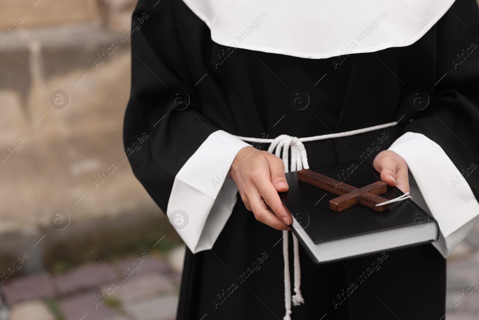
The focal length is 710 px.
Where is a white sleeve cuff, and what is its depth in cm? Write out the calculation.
Position in the image: (204, 191)
Edges: (188, 247), (222, 131)
Size in the image = √((222 - 188)² + (247 - 131)²) = 121 px
Physical size ≈ 21.1 cm
Depth = focal length · physical size / size in the image = 710 · 21.1 / 121 = 123.8 cm
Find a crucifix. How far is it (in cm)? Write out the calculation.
Position in the image: (347, 192)
Edges: (298, 177), (388, 203)
Size in the image = √((388 - 298)² + (203 - 177)²) = 94 px
Physical size ≈ 14.1 cm
Depth = focal length · physical size / size in the image = 710 · 14.1 / 94 = 106.5 cm
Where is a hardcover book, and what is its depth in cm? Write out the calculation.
Position in the image: (353, 219)
Edges: (285, 206), (438, 231)
Size in the image = √((438 - 285)² + (231 - 206)²) = 155 px
Physical size ≈ 22.2 cm
Depth = focal length · physical size / size in the image = 710 · 22.2 / 155 = 101.7 cm
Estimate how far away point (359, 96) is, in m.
1.227
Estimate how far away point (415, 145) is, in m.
1.205
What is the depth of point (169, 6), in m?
1.284
